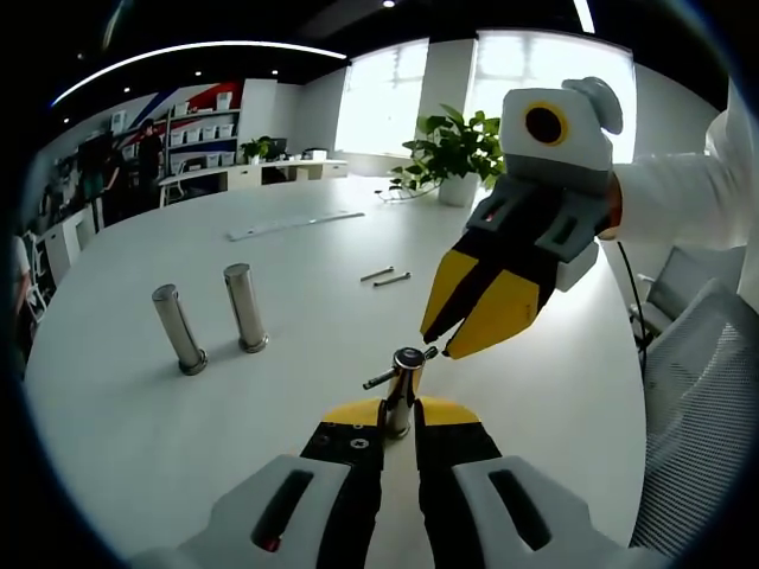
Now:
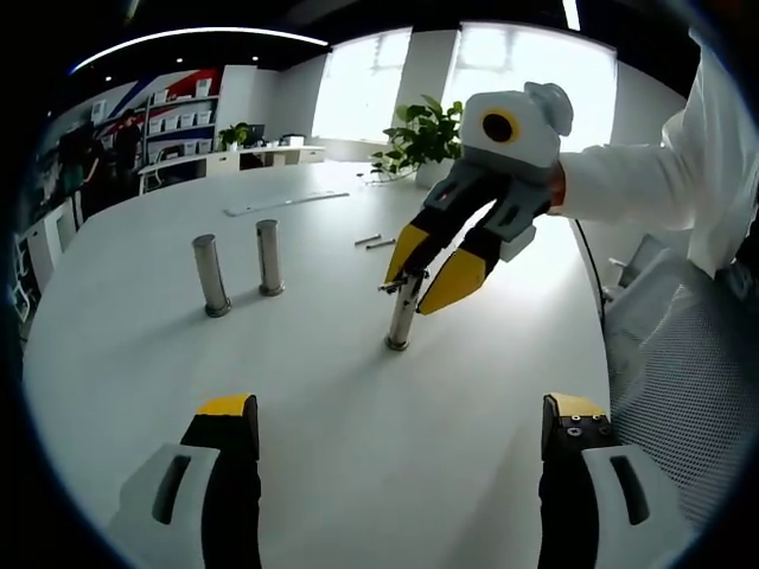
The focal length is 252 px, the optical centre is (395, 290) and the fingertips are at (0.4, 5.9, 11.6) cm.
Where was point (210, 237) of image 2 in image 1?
[170, 288]
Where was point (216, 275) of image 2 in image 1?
[183, 330]
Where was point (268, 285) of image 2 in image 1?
[247, 339]
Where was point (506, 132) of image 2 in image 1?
[555, 130]
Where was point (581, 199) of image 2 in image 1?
[637, 217]
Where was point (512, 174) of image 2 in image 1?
[564, 186]
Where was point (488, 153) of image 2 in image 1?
[533, 160]
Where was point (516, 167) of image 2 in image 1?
[568, 175]
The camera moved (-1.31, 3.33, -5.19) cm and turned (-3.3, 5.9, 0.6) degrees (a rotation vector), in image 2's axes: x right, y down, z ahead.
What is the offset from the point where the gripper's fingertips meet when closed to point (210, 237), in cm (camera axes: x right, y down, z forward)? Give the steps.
Same point in image 1: (170, 288)
Lens distortion: too large to triangulate
Depth ≈ 14.9 cm
Right of the camera ≈ -13.9 cm
Down from the camera ≈ -3.9 cm
Offset = (right, down, depth) - fingertips = (-13.9, -3.9, 14.9) - (0.4, 5.9, 11.6) = (-14.3, -9.8, 3.3) cm
Would the fingertips close on that exact spot? no
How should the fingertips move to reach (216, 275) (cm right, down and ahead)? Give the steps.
Same point in image 1: (183, 330)
Lens distortion: too large to triangulate
Depth ≈ 16.1 cm
Right of the camera ≈ -14.0 cm
Down from the camera ≈ -1.1 cm
Offset = (right, down, depth) - fingertips = (-14.0, -1.1, 16.1) - (0.4, 5.9, 11.6) = (-14.4, -7.0, 4.5) cm
Would the fingertips close on that exact spot? no
